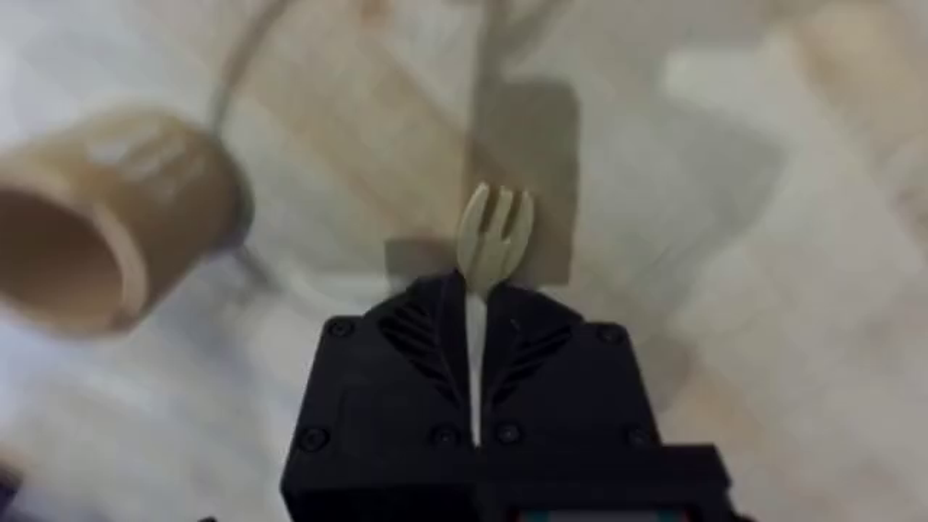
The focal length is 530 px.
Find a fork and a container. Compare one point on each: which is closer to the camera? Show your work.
Fork: pixel (490, 250), depth: about 20.3 cm
Container: pixel (110, 218), depth: about 13.4 cm
Depths: 13.4 < 20.3
Closer to the camera: container
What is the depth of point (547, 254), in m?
0.198
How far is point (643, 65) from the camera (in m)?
0.164
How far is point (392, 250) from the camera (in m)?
0.201
